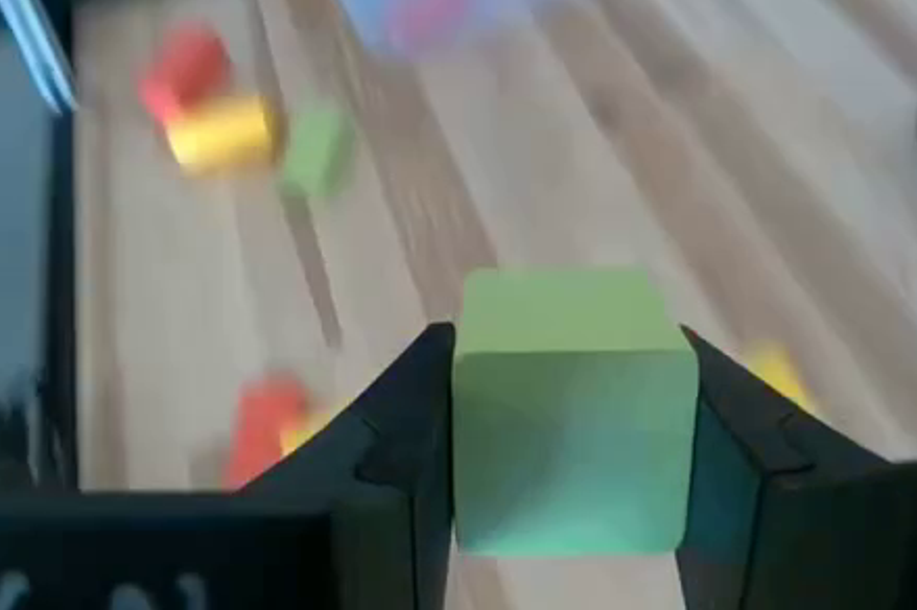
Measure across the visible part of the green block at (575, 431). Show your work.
True span ≈ 4.1 cm
Edge pixels: (575, 270), (575, 554)
Apparent span = 554 - 270 = 284 px
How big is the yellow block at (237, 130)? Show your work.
True span ≈ 6.5 cm
Edge pixels: (170, 143), (277, 123)
Apparent span = √((277 - 170)² + (143 - 123)²) = 109 px
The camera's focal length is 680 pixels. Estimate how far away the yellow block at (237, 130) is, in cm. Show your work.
Distance = focal length · true span / apparent span = 680 · 6.5 / 109 = 40.6 cm
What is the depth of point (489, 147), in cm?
40.2
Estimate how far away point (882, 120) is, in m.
0.375
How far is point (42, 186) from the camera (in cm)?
43.4
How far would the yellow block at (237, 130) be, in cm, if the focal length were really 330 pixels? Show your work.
Distance = focal length · true span / apparent span = 330 · 6.5 / 109 = 19.7 cm
